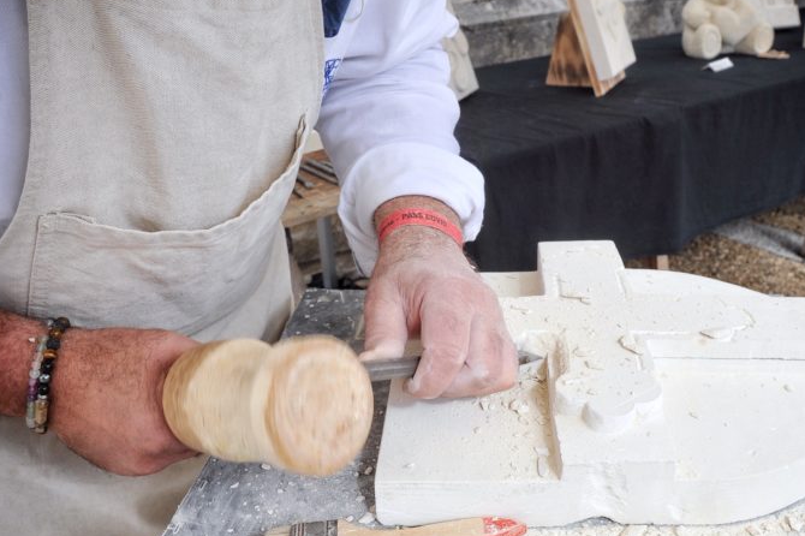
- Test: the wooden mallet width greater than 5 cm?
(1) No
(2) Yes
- 2
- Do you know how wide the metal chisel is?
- 1.5 cm.
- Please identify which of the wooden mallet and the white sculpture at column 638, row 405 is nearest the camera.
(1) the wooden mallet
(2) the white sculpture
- 1
